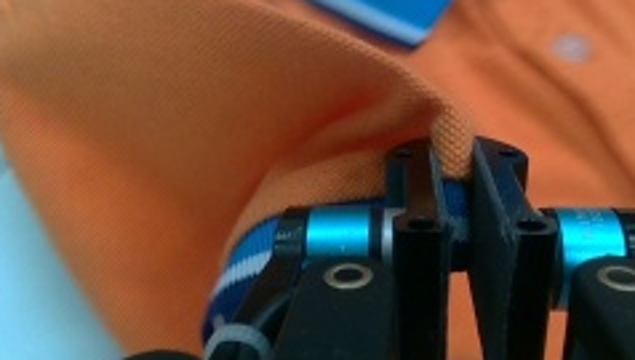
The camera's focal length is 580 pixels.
1. Find the depth of the spot at pixel (425, 132).
[a] 12.0 cm
[b] 7.6 cm
[c] 4.8 cm
a
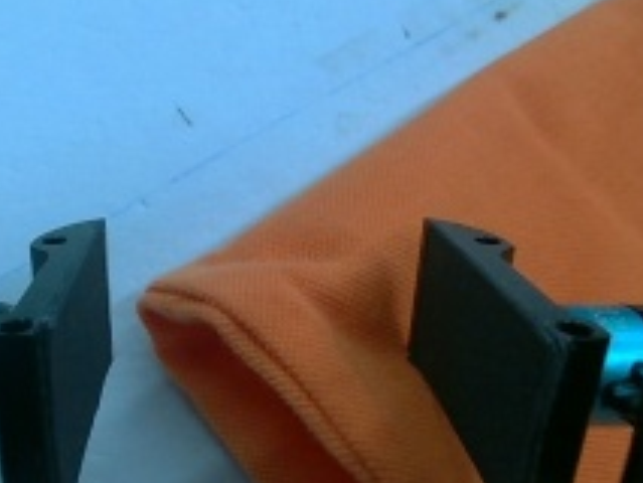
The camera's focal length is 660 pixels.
2. Find the depth of the spot at pixel (116, 79).
[a] 14.0 cm
[b] 19.7 cm
a
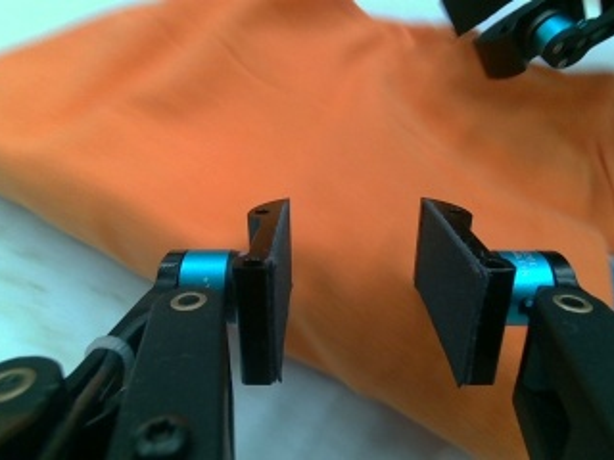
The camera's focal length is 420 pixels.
3. Find the depth of the spot at pixel (183, 173).
[a] 17.2 cm
[b] 34.8 cm
a
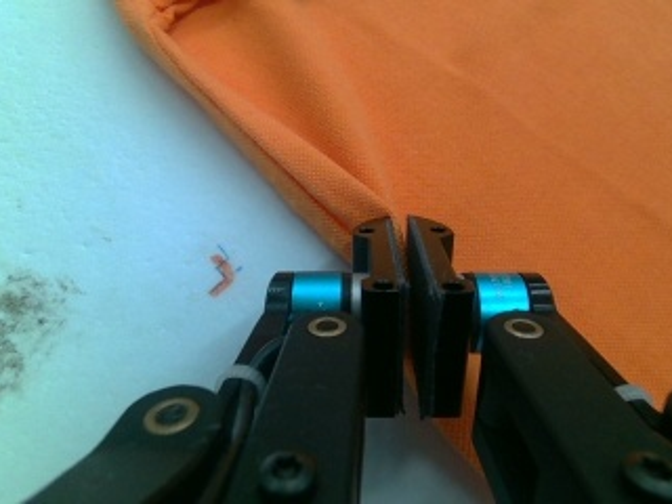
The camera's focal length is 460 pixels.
4. Find the depth of the spot at pixel (290, 267).
[a] 11.7 cm
[b] 23.3 cm
a
